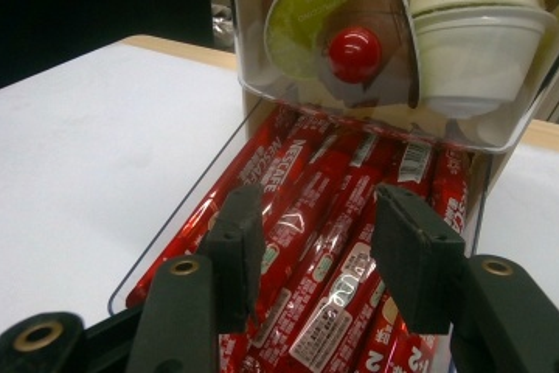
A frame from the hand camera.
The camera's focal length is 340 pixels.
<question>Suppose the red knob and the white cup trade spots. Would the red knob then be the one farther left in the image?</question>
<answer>no</answer>
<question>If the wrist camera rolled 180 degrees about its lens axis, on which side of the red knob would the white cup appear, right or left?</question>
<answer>left</answer>
